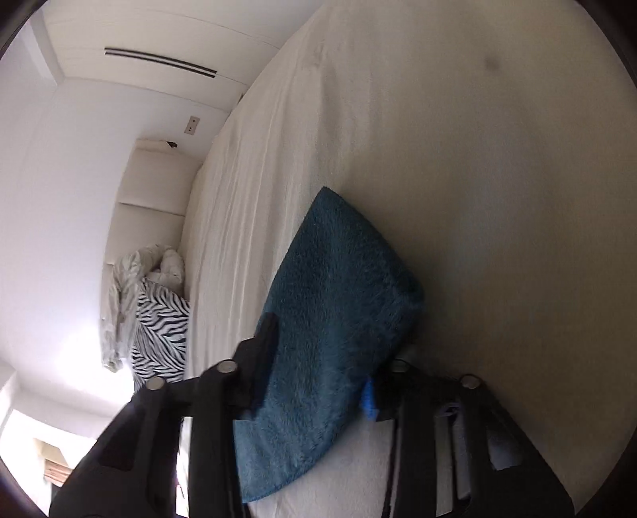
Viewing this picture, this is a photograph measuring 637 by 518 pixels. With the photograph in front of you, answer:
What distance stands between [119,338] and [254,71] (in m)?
1.72

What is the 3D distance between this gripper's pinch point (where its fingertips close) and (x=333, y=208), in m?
0.07

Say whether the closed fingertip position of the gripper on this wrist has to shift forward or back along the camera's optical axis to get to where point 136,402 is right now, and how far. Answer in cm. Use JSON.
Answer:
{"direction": "back", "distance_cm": 7.4}

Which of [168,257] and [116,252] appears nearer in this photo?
[168,257]

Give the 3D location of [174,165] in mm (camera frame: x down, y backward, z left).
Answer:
(-722, -1657, 1089)

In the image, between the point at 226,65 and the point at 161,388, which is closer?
the point at 161,388

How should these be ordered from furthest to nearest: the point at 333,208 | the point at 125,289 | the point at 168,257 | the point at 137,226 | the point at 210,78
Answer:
the point at 137,226, the point at 210,78, the point at 168,257, the point at 125,289, the point at 333,208

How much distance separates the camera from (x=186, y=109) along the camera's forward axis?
1.67 m

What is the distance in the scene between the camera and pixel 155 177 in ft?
5.20

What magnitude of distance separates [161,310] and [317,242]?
83.9 cm

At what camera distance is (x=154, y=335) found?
73.3 cm

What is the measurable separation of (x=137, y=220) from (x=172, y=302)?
1.23 m

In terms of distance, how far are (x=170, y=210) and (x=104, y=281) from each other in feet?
2.77

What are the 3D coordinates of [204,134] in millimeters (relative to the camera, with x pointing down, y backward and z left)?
(-1062, -1820, 924)

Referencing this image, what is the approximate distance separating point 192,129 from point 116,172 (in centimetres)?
76.6

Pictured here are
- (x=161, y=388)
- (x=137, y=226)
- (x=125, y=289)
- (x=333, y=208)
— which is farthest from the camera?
(x=137, y=226)

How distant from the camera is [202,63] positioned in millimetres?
1107

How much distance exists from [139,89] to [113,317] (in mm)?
1901

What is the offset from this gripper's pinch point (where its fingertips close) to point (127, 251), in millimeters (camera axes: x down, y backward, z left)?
(-69, -1410, 1431)

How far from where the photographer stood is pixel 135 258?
880 mm

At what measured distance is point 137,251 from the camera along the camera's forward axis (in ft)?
3.03

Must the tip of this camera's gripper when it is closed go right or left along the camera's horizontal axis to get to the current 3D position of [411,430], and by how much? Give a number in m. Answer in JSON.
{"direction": "right", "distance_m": 0.027}

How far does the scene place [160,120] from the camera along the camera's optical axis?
1.57 m

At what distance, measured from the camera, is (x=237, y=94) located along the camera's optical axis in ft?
4.99

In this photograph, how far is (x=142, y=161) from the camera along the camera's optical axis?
1.50 m

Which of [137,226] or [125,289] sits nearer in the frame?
[125,289]

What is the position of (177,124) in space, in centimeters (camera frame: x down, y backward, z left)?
(-113.1, -166.3, 114.1)
